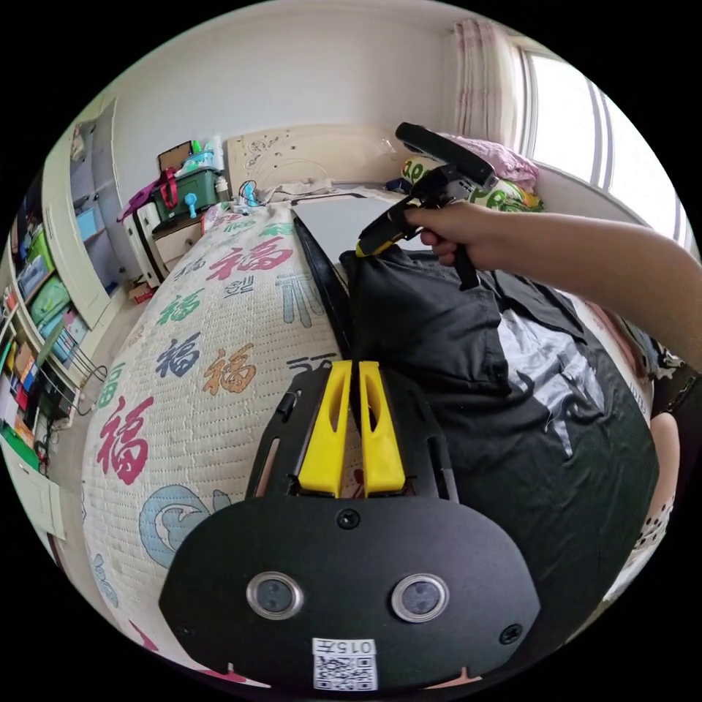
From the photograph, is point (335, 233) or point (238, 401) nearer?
point (238, 401)

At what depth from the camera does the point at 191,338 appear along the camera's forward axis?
27.8cm

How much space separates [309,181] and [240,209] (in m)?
0.786

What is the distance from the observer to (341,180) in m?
1.571

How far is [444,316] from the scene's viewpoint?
10.43 inches

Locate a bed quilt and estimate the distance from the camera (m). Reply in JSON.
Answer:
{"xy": [190, 365], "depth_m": 0.241}

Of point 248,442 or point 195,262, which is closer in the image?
point 248,442

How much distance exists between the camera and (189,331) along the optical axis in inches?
11.36

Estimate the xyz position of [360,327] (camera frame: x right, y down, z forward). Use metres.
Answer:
(0.009, -0.039, 0.251)

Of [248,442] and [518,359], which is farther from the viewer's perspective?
[518,359]

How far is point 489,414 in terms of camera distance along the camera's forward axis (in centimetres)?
18.0

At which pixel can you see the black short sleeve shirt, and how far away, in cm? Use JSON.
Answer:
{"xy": [468, 380], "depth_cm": 20.4}

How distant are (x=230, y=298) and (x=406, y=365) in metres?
0.341

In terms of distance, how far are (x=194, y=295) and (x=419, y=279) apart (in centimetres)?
47.7

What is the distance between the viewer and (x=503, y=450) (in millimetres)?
156

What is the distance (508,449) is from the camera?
0.156 metres

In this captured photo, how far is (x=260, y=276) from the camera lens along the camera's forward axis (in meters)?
0.395

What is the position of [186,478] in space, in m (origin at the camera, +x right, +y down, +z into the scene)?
(-0.175, 0.126, 0.150)

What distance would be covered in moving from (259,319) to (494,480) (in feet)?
1.182
